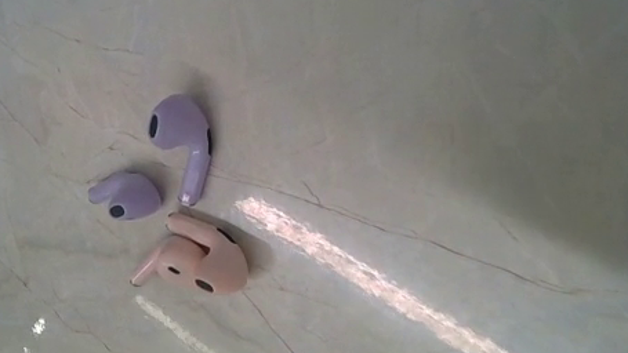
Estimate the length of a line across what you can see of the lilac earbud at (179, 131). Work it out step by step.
Real size ≈ 2.7 cm
Opposite edges: (164, 100), (205, 183)
Size in the image = √((205 - 164)² + (183 - 100)²) = 93 px
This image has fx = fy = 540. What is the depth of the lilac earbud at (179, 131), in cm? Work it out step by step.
Depth = focal length × real size / size in the image = 540 × 2.7 / 93 = 15.7 cm
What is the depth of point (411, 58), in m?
0.119
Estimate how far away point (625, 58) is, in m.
0.098
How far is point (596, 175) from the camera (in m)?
0.106
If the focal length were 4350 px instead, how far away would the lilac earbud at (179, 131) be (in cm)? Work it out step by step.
Depth = focal length × real size / size in the image = 4350 × 2.7 / 93 = 126.3 cm
